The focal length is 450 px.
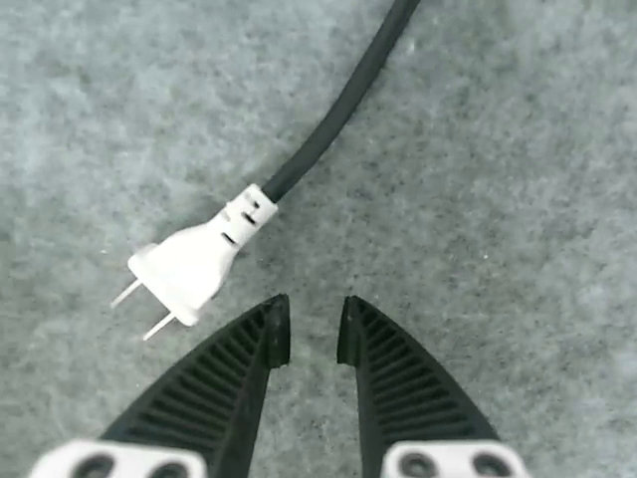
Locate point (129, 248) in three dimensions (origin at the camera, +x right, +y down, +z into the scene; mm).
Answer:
(-57, 3, 129)

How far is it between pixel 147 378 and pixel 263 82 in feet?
0.305

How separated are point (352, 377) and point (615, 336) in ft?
0.260

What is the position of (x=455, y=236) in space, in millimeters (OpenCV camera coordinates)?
(37, -1, 129)

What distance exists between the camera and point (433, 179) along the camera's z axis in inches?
4.98

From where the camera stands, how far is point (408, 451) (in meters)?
0.076

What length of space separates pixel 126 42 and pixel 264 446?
12.3 centimetres

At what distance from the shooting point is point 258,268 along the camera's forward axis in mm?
130

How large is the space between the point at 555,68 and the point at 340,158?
0.063m

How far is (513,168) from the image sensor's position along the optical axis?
0.126 meters

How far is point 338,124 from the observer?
124 mm

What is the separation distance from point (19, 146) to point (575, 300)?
0.165m

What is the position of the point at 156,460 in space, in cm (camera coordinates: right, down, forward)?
(-2.8, 3.6, 7.3)

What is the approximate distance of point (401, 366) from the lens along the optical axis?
100 mm

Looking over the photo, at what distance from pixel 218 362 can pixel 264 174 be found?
0.053m

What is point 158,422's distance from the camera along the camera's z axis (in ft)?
0.272

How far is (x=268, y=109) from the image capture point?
124 mm

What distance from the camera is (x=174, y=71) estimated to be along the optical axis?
0.400 feet
